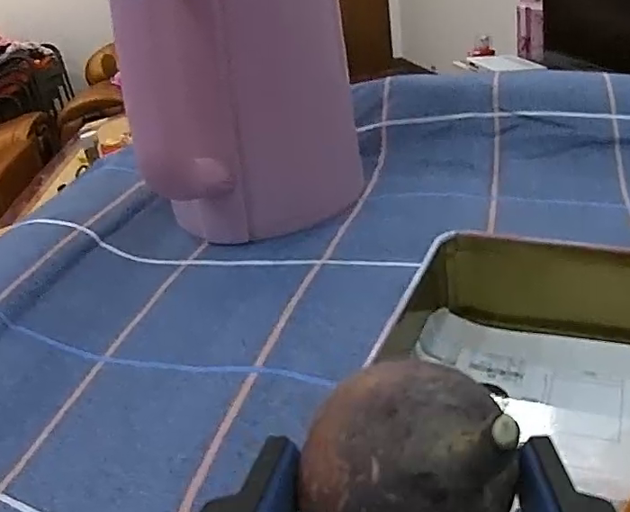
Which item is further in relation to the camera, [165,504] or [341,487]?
[165,504]

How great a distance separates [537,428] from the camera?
7.05 inches

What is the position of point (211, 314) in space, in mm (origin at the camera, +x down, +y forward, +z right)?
(29, 280, -54)

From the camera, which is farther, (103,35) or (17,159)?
(103,35)

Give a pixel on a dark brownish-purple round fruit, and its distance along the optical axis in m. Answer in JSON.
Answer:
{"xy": [397, 506], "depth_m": 0.091}

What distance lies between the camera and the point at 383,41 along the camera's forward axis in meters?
4.204

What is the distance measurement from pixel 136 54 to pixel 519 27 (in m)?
2.354

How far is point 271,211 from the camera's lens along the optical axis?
34.1 centimetres

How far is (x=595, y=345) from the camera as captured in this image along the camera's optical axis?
20.9 cm

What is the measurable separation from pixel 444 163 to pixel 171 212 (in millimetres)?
202

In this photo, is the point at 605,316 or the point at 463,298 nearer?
the point at 605,316

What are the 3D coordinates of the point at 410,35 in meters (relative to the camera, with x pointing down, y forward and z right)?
(-1.735, 4.016, 0.690)

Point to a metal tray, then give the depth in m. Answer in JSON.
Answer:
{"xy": [604, 258], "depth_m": 0.194}

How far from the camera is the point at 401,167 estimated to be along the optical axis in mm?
407

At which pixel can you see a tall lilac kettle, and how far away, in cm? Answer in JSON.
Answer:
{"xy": [244, 74], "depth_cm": 30.3}

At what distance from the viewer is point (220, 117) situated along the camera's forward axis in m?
0.309

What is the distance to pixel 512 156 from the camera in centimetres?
37.6

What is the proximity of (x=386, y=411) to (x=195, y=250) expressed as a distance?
0.874 feet

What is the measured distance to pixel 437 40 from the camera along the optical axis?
3486 millimetres

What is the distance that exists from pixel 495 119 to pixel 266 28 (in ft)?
0.624
